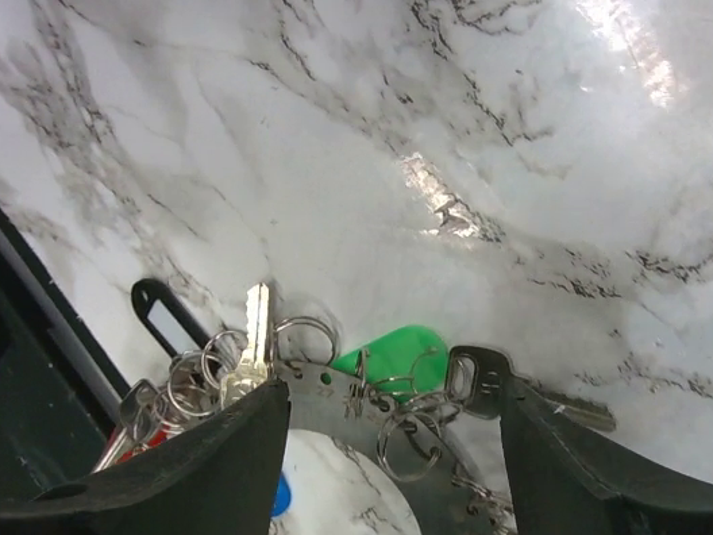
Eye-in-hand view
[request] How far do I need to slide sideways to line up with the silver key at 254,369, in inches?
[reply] 2.0 inches to the left
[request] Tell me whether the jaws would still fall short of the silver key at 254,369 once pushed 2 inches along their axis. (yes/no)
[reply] No
